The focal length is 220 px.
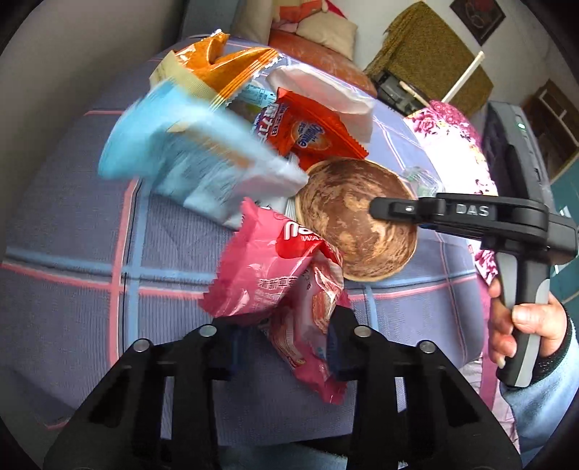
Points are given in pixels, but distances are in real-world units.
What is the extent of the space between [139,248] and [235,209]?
0.210 ft

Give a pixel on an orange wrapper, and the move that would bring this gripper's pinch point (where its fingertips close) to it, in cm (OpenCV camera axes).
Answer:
(221, 69), offset (-3.7, -13.6, -2.6)

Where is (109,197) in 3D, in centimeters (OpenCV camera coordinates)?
(-11.9, -2.6, 11.7)

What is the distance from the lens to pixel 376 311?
0.523ft

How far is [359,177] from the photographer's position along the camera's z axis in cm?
18.2

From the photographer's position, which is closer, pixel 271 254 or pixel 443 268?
pixel 271 254

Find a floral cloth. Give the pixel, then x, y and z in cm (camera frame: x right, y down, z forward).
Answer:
(452, 145), at (57.6, -30.6, 54.4)

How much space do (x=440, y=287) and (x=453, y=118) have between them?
0.848 meters

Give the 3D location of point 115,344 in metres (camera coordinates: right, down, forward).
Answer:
(-0.090, 0.059, 0.084)

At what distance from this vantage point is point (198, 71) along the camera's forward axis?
0.334 ft

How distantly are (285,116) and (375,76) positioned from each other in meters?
1.929

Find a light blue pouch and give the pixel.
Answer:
(188, 159)

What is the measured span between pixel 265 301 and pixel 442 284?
9.66 inches

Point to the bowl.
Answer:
(347, 217)

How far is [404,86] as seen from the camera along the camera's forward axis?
3.553 ft

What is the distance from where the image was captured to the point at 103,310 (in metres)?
0.089

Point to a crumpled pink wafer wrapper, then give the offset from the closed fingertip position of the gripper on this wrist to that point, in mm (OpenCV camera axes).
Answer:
(286,286), offset (2, -14, -42)

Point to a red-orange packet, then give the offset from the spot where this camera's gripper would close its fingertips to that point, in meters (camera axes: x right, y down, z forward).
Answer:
(311, 130), offset (0.018, -0.098, -0.007)

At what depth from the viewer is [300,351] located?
0.098 metres

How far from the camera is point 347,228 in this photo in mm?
186

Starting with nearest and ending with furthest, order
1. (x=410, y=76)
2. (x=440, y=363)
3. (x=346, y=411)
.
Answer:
(x=440, y=363) < (x=346, y=411) < (x=410, y=76)

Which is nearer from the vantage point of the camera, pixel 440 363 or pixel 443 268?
pixel 440 363

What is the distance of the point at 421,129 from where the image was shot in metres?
0.661
